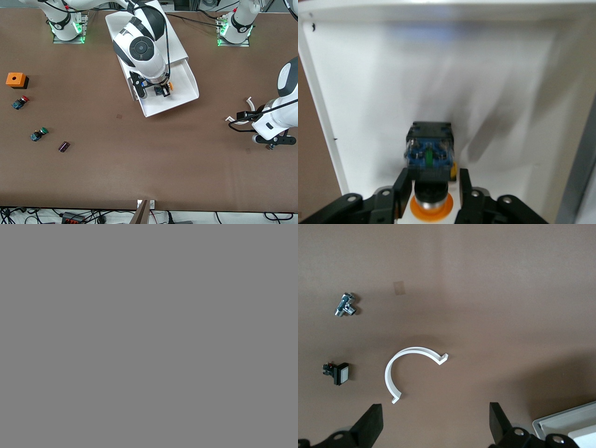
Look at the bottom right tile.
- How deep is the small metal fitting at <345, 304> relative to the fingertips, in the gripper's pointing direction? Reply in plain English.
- Moving straight along its axis, the tool tip reaches the level of the small metal fitting at <345, 304> after 0.251 m.
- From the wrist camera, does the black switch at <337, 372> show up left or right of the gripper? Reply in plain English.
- The lateral correction needed for the black switch at <337, 372> is to the left.
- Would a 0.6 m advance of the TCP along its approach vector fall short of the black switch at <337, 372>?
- No.
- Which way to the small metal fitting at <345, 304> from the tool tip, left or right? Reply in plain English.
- Relative to my fingers, the small metal fitting at <345, 304> is on my left.
